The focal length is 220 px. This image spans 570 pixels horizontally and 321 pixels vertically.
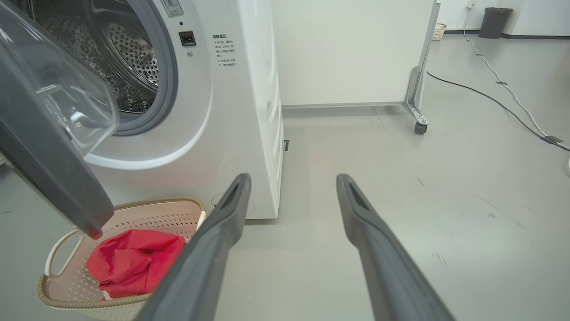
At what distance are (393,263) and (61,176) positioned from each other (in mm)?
243

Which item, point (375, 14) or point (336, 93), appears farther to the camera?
point (336, 93)

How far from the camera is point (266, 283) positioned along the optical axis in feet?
1.58

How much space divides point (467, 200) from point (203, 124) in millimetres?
740

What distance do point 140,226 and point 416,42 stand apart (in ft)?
3.68

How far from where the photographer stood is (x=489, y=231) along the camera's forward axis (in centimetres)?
53.6

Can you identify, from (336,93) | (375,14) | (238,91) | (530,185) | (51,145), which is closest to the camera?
(51,145)

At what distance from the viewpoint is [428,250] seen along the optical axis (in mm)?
515

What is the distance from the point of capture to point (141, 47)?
67.0 cm

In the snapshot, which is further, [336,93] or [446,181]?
[336,93]

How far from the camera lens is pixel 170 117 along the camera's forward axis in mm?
424

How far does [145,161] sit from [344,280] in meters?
0.51

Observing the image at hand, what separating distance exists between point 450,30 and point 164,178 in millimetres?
3432

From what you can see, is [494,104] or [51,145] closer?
[51,145]

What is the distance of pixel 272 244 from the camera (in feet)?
1.84

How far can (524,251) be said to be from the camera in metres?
0.48

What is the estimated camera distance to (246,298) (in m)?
0.46

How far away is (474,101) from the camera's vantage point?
1116 mm

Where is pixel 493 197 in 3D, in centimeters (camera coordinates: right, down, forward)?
(61.2, 10.9, 61.9)

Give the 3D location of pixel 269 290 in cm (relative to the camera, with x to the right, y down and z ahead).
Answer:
(-3.1, 28.2, 47.1)

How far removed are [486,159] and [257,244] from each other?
83.9 cm

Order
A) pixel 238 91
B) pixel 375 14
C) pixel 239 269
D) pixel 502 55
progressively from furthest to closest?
pixel 502 55 > pixel 375 14 > pixel 239 269 > pixel 238 91

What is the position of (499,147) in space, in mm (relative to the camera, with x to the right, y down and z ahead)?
(821, -49, 805)
